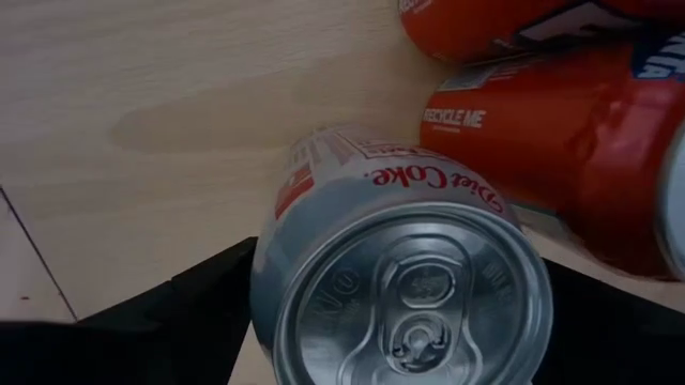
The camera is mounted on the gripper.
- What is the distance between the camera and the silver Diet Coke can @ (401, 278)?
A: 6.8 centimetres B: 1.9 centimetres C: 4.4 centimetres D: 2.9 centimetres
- A: 6.8 centimetres
